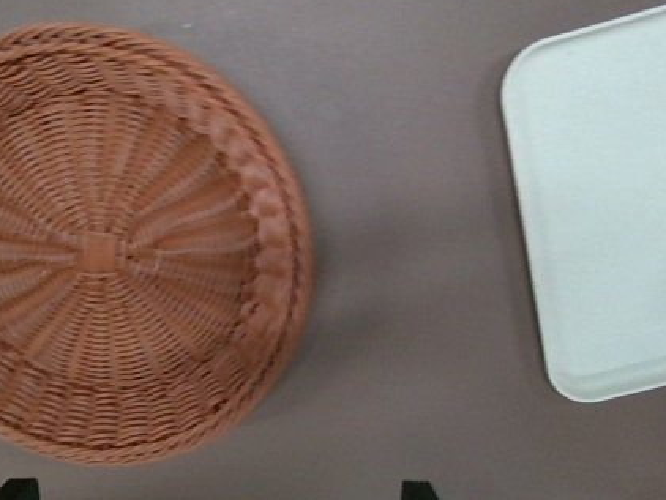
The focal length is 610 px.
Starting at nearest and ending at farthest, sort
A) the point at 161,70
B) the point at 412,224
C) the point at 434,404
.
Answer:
1. the point at 161,70
2. the point at 412,224
3. the point at 434,404

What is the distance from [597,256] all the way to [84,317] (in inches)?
14.81

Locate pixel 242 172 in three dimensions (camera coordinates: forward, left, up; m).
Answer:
(0.410, 0.061, 0.051)

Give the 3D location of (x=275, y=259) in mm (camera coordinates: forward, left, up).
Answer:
(411, 39, -7)

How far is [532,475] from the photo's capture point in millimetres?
497

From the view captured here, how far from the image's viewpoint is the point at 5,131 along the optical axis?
40.4cm

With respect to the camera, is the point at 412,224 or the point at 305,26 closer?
the point at 305,26

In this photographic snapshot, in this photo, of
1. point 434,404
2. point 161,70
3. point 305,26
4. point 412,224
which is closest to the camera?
point 161,70

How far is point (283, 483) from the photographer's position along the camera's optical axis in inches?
19.05

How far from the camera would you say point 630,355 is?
0.481 m

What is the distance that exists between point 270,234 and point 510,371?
8.48 inches

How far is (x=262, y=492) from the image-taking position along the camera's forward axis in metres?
0.485

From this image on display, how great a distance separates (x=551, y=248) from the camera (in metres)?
0.459

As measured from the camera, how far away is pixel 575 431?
491mm

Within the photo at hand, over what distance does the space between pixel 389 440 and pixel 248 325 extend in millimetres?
152

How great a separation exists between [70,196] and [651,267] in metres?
0.419

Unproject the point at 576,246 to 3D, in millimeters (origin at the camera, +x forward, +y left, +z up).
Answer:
(461, -174, 1)

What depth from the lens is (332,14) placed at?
0.417 m

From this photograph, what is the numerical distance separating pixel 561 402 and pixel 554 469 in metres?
0.058

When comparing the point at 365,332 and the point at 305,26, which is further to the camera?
the point at 365,332

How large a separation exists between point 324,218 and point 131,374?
0.608 ft

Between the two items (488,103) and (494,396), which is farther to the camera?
(494,396)

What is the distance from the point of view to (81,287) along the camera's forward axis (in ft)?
1.400
